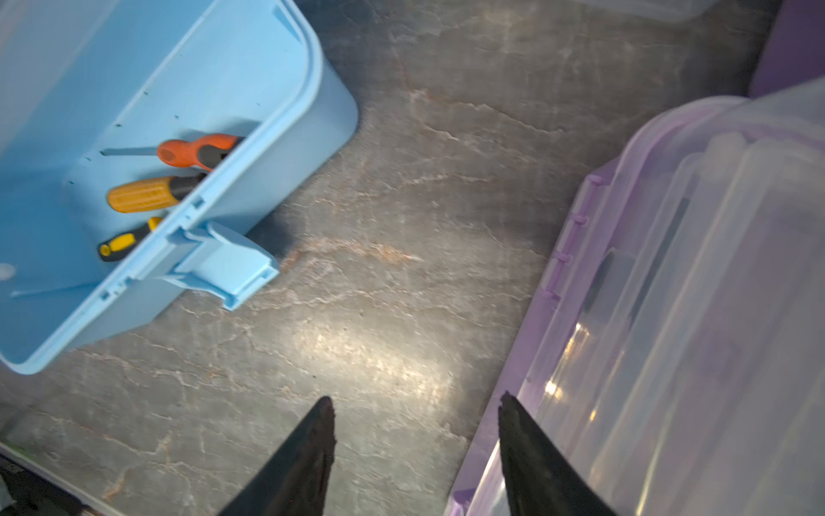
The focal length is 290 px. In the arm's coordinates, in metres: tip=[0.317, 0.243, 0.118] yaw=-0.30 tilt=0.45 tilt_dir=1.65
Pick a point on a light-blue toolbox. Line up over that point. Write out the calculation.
Light-blue toolbox: at (134, 134)
Going straight down, the gripper lands at: (441, 324)
Gap right in the picture ≈ -0.249 m
Gap up in the picture ≈ 0.130 m
Picture right, in the arm's axes = (cos(yaw), sin(yaw)) = (cos(-0.30), sin(-0.30)) = (0.955, -0.296)
Picture up, in the arm's axes = (-sin(yaw), cos(yaw)) = (0.296, 0.955)
Move = gap right · picture right + gap up · picture up = -0.249 · (0.955, -0.296) + 0.130 · (0.296, 0.955) = (-0.199, 0.198) m
Goal = tip + move = (0.317, 0.243) + (-0.199, 0.198) = (0.118, 0.441) m
Length of the move = √((-0.199)² + 0.198²) = 0.281 m
Already lined up (within 0.02 m)? 0.281 ≥ 0.02, so no
